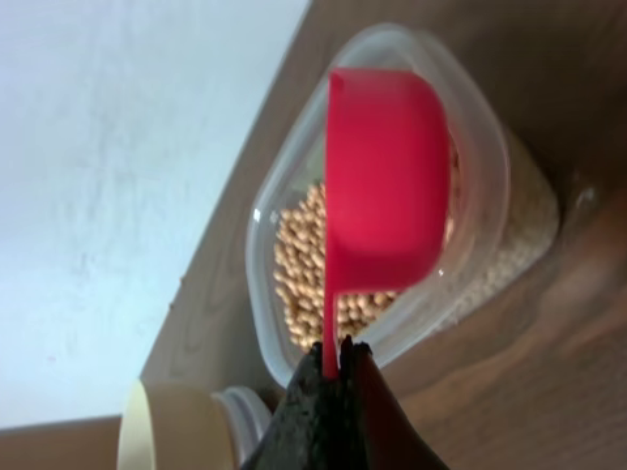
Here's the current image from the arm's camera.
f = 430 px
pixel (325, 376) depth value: 8.3 centimeters
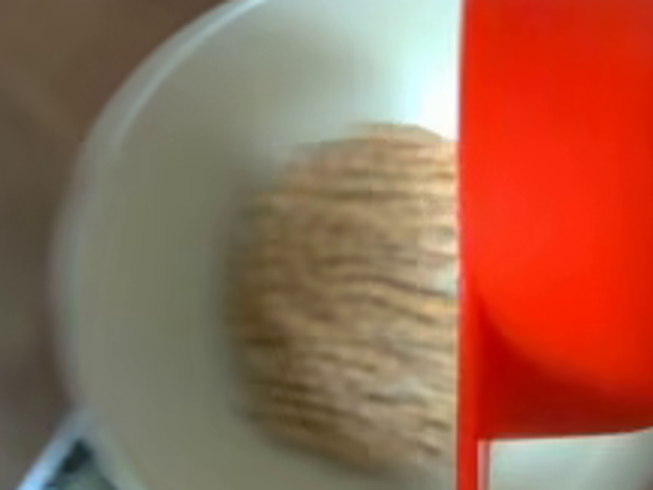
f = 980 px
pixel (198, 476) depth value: 28.3 centimeters
